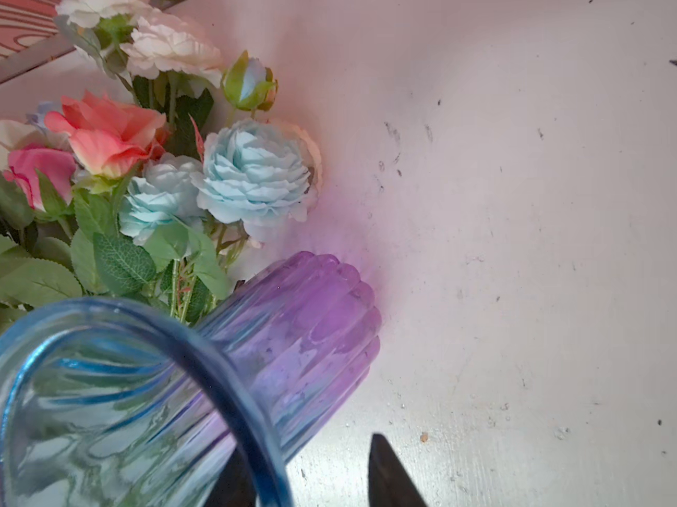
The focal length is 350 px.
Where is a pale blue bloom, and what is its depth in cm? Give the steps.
Position in the image: (252, 183)
Edges: (234, 221), (280, 131)
Size in the image = √((280 − 234)² + (221 − 131)²) = 101 px
Real size ≈ 5.8 cm
Distance = focal length × real size / size in the image = 350 × 5.8 / 101 = 20.1 cm
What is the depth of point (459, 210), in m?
0.260
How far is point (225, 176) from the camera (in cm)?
19.7
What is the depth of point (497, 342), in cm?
25.7
